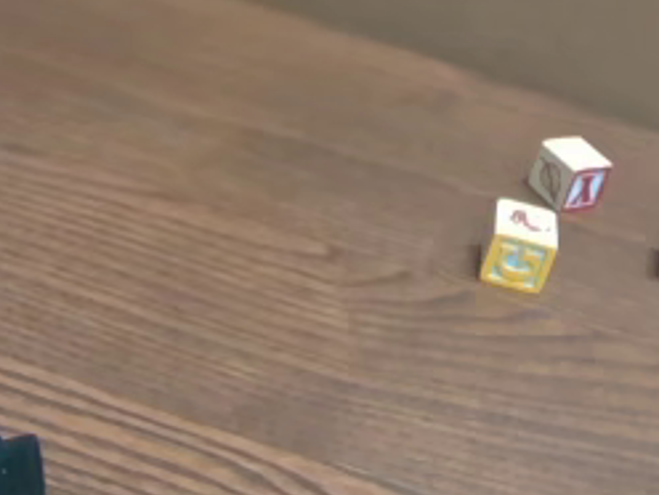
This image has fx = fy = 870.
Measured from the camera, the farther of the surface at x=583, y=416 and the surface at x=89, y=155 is the surface at x=89, y=155.
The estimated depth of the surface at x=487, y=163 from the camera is 51 centimeters.
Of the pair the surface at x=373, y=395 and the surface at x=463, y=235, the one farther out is the surface at x=463, y=235.
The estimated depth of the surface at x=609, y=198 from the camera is 50 centimeters.
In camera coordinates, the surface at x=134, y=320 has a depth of 35 centimeters.
